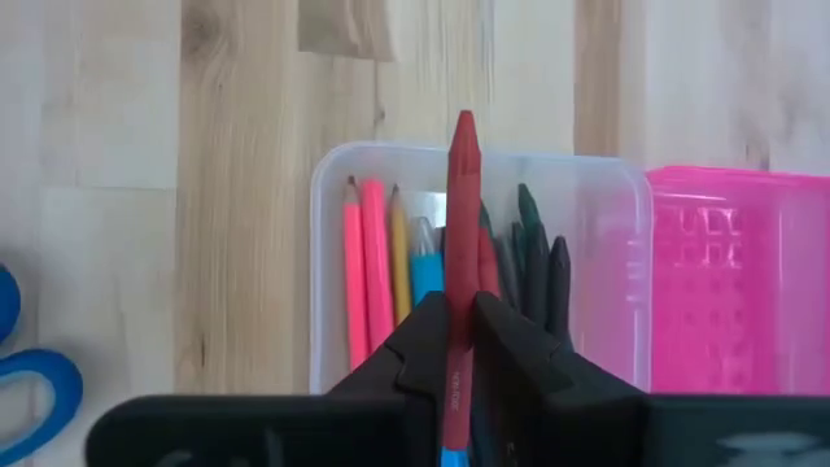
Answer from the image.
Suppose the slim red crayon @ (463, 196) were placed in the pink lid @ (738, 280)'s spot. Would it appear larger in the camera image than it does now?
No.

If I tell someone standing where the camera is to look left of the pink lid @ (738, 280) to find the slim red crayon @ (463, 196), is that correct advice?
Yes.

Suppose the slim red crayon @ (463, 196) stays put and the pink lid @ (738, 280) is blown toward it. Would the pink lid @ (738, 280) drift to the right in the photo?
No.

